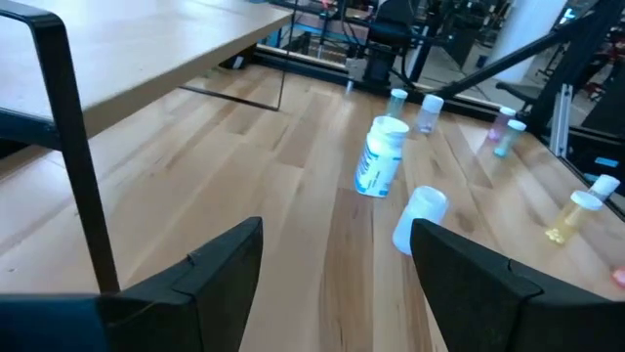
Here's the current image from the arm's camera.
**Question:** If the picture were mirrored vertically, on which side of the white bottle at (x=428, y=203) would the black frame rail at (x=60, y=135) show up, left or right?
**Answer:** left

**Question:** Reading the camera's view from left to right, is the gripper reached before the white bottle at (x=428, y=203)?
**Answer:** yes

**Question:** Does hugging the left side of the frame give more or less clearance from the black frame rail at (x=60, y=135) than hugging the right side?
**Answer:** less

